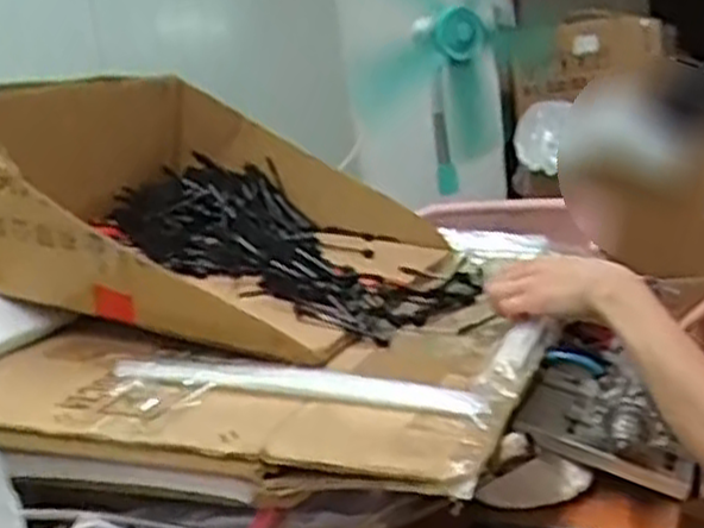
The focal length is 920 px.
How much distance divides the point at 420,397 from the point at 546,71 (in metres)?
2.08

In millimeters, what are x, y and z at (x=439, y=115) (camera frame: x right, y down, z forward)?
(165, -280, 1730)

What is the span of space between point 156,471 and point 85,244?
259mm

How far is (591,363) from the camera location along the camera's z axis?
32.73 inches

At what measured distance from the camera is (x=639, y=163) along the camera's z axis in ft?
6.50

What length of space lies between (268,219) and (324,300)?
282 mm

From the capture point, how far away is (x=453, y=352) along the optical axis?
826 mm

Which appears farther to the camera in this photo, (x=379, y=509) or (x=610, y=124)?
(x=610, y=124)

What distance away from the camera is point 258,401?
731mm

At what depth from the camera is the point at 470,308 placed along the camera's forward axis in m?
0.95

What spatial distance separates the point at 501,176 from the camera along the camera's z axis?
6.787ft

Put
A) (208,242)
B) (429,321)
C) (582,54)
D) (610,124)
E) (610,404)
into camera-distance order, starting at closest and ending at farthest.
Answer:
1. (610,404)
2. (429,321)
3. (208,242)
4. (610,124)
5. (582,54)

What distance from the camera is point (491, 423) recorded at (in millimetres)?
669

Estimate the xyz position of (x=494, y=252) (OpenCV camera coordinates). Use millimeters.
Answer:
(188, -15, 1206)

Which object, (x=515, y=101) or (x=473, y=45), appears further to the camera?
(x=515, y=101)

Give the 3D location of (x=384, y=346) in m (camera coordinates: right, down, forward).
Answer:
(0.031, 0.077, 0.858)

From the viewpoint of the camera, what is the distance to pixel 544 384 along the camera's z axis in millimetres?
947

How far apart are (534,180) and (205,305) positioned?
1.40 m

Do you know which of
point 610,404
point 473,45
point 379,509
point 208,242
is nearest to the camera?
point 379,509

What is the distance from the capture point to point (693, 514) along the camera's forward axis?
1147 mm

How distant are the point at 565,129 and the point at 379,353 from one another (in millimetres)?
1562

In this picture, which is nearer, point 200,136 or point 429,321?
point 429,321

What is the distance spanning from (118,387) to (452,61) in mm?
1022
